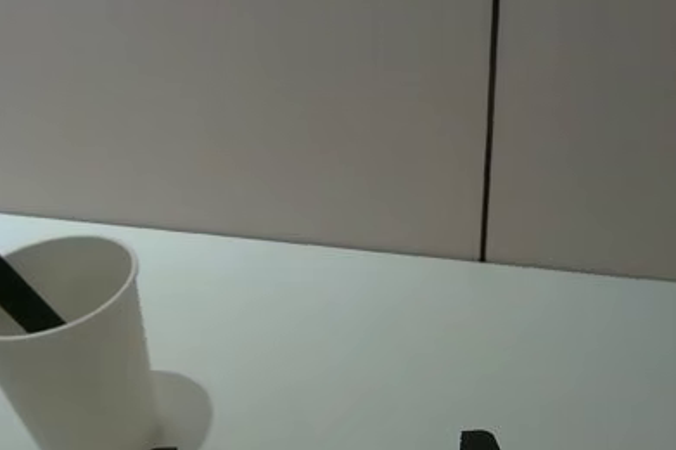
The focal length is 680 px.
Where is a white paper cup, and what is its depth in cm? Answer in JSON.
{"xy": [75, 379], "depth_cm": 31.7}
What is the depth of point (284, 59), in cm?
46.8
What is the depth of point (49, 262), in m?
0.36
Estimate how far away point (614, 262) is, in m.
0.47
